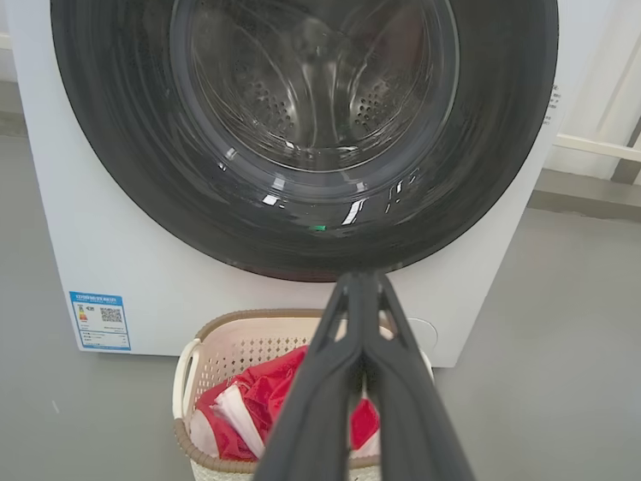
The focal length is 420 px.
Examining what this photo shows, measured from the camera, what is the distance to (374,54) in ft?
1.53

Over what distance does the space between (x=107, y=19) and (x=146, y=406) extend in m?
0.51

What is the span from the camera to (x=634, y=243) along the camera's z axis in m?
1.32

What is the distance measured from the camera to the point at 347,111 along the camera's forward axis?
514 millimetres

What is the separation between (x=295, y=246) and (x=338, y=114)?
6.79 inches

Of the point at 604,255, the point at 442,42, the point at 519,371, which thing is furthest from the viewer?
the point at 604,255

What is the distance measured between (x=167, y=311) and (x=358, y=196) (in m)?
0.33

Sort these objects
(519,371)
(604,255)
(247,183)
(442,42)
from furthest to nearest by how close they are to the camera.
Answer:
(604,255), (519,371), (247,183), (442,42)

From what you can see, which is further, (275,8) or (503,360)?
(503,360)

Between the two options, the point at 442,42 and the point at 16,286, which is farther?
the point at 16,286

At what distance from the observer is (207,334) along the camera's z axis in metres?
0.58

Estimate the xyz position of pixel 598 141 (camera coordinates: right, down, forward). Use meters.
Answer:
(1.099, -0.392, 1.502)

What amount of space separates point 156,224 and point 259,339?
219 millimetres

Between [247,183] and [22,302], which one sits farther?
[22,302]

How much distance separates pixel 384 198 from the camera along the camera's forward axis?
0.52 m

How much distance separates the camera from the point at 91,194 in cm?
53.8

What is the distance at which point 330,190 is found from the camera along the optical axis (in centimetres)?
55.7

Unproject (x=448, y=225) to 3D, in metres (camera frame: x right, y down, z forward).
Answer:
(0.160, -0.018, 0.501)

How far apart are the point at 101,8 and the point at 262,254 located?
0.978ft

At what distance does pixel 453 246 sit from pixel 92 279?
500 mm

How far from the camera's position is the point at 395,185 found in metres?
0.52

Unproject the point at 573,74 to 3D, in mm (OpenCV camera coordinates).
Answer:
(300, -197, 453)

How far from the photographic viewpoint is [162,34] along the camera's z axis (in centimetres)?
44.4
